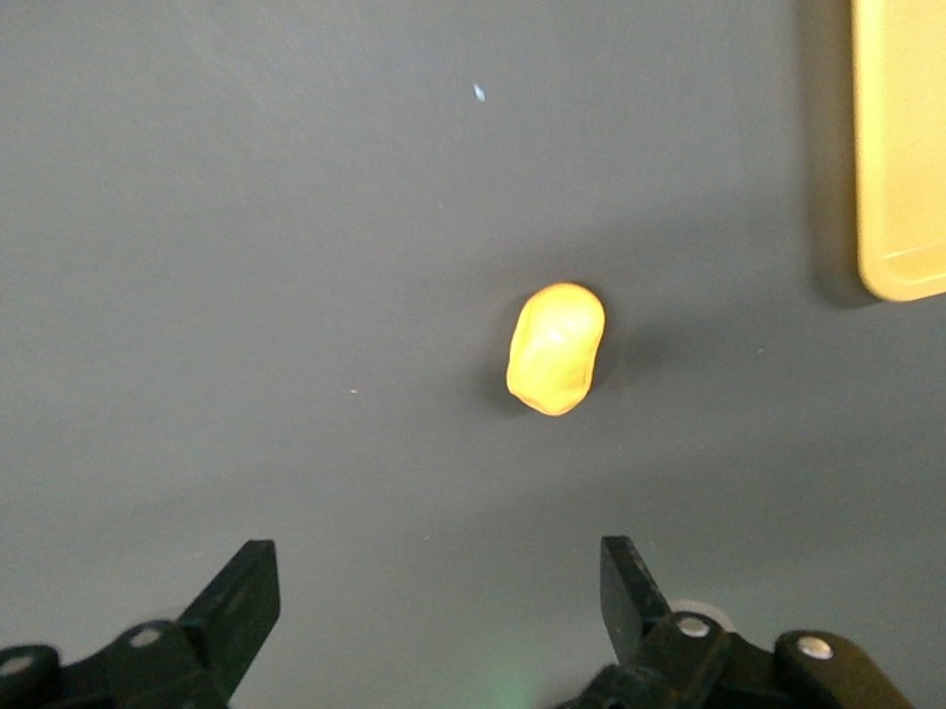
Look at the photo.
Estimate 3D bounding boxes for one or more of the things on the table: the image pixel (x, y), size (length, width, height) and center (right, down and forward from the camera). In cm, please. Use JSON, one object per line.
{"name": "yellow toy potato", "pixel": [555, 343], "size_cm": [8.7, 5.7, 4.3], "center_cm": [5.6, -0.7, 40.5]}

